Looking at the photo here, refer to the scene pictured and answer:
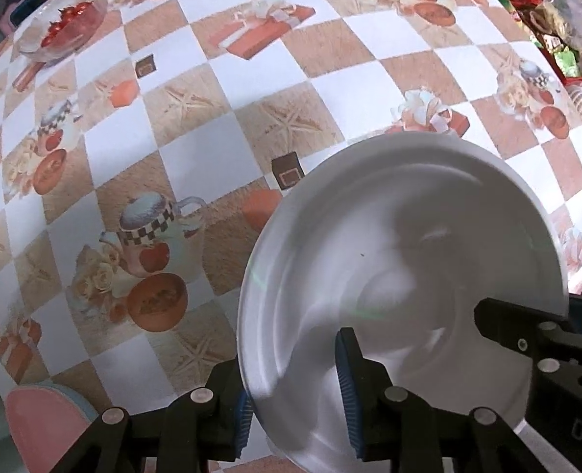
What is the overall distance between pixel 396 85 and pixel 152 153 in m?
0.199

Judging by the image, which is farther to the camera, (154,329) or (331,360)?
(154,329)

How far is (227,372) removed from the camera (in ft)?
0.279

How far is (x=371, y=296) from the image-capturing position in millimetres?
123

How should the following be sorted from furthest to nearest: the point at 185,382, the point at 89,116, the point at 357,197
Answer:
the point at 89,116
the point at 185,382
the point at 357,197

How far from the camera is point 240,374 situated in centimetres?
8.4

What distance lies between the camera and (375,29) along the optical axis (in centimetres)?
22.2

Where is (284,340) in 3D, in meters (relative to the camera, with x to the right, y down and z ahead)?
(-0.002, 0.036, 0.100)

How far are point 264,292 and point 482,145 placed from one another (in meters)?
0.229

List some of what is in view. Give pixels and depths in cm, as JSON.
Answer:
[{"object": "white plate", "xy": [399, 251], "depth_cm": 12.5}, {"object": "checked table", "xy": [219, 90], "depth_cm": 21.4}]

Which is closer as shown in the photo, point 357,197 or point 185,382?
point 357,197

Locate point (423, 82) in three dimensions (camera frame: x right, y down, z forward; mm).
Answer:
(109, -133, 214)

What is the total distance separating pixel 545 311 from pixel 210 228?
0.198 metres

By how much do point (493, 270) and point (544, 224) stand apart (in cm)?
3.4

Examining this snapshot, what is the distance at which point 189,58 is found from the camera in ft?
0.718

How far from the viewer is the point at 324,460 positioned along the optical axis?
0.260 feet

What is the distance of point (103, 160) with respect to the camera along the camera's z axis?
0.685 ft

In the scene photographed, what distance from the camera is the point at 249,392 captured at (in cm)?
7.8
